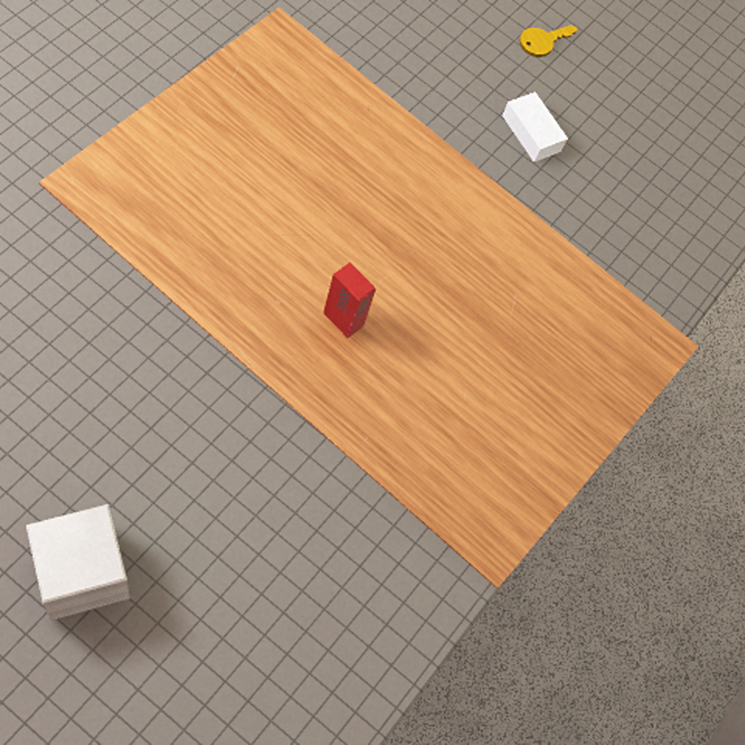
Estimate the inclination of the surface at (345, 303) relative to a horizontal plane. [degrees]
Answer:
roughly 90 deg
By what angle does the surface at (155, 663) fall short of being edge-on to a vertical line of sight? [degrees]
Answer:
roughly 90 deg
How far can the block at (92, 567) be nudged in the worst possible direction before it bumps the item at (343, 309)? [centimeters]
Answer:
roughly 18.7 centimetres
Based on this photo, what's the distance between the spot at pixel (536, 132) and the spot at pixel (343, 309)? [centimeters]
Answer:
roughly 21.4 centimetres
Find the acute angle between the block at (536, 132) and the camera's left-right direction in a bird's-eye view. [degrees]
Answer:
roughly 61 deg
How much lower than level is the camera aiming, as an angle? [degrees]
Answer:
roughly 63 deg
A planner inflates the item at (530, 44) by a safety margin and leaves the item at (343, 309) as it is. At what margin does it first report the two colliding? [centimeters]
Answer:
roughly 26.8 centimetres
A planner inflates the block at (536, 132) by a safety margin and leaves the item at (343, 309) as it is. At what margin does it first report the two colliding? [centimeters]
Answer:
roughly 19.0 centimetres
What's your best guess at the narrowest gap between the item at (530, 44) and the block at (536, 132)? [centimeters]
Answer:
roughly 4.8 centimetres
